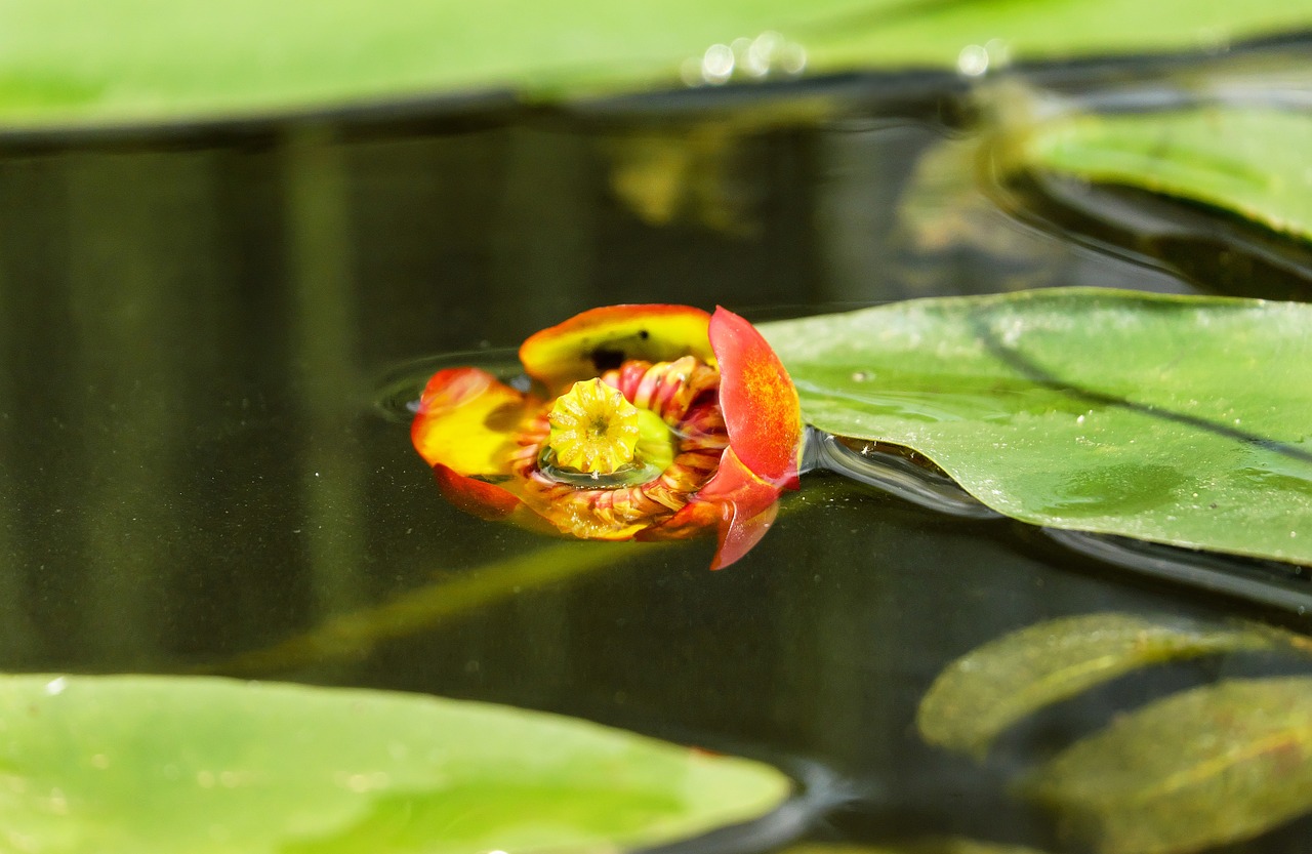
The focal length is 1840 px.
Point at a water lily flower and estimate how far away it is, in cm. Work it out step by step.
Pixel: (623, 430)
Opposite edges: (411, 435), (802, 427)
Size in pixels = sqrt((802 - 411)^2 + (435 - 427)^2) = 391 px
Actual size: about 3.9 cm
Depth = focal length * actual size / size in pixels = 1840 * 3.9 / 391 = 18.4 cm
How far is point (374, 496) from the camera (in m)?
0.190
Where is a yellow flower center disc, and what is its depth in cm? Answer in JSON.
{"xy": [593, 428], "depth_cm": 18.1}
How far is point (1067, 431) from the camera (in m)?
0.181
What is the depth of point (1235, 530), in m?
0.165
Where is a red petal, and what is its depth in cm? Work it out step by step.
Pixel: (614, 341)
Opposite edges: (520, 358), (708, 322)
Size in pixels = sqrt((708 - 520)^2 + (358 - 322)^2) = 191 px
Actual size: about 2.0 cm
Depth = focal length * actual size / size in pixels = 1840 * 2.0 / 191 = 19.3 cm
